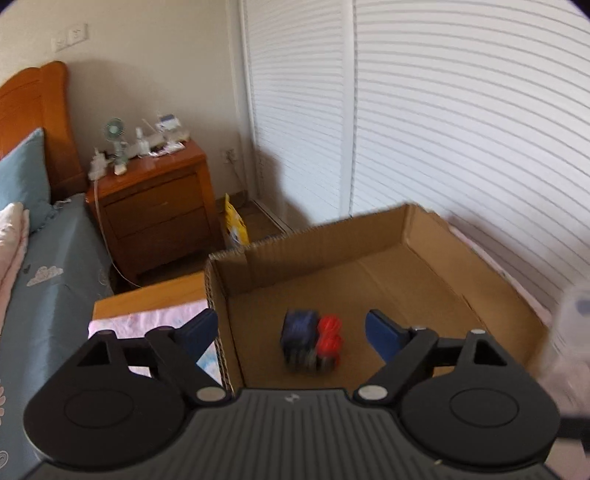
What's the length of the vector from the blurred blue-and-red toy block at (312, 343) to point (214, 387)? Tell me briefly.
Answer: About 0.16 m, straight-line.
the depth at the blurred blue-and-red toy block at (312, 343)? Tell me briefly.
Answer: About 0.21 m.
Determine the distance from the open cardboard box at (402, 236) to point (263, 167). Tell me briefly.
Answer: Looks like 1.14 m.
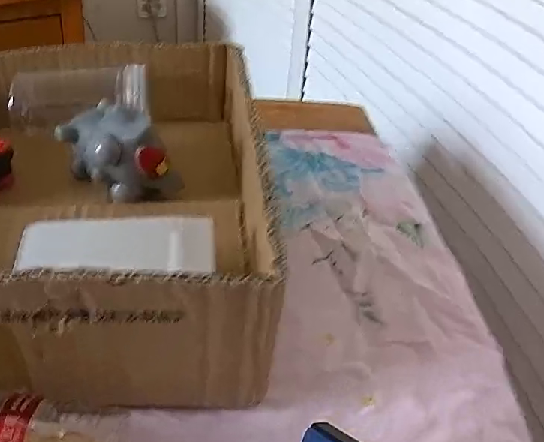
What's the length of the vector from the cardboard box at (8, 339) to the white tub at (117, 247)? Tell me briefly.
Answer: About 0.06 m, straight-line.
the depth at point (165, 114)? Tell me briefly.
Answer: About 0.40 m.
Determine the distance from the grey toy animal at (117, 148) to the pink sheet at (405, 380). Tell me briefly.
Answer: Looks like 0.18 m.
